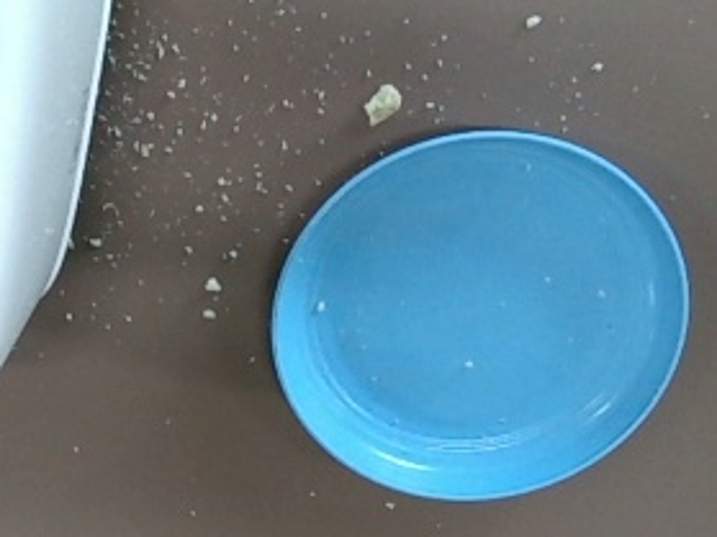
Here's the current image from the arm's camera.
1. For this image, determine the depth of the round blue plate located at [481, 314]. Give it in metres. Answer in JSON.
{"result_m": 0.496}
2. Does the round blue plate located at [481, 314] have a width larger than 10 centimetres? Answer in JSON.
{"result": true}
